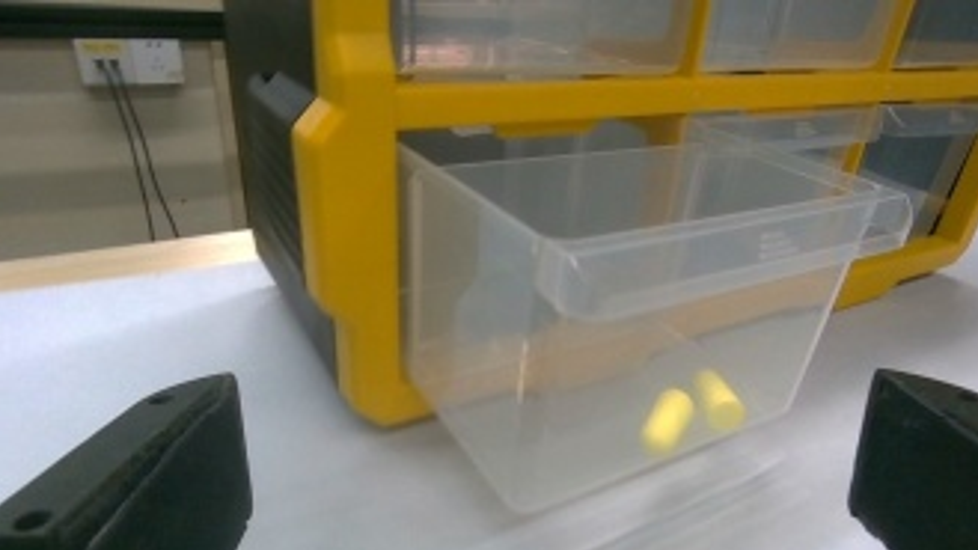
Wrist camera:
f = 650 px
Operator: How wide is the organiser near (625, 272), so I know how far to open the claw?
a. 0.050 m b. 0.128 m c. 0.207 m d. 0.080 m
Robot: b
Operator: Depth-wise, the small yellow earplug near (670, 417) or the organiser near (625, 272): which comes first?
a. the small yellow earplug b. the organiser
Robot: b
Operator: What distance is there between the organiser near (625, 272) and the small yellow earplug near (670, 417)?
a. 0.139 m b. 0.065 m
Robot: b
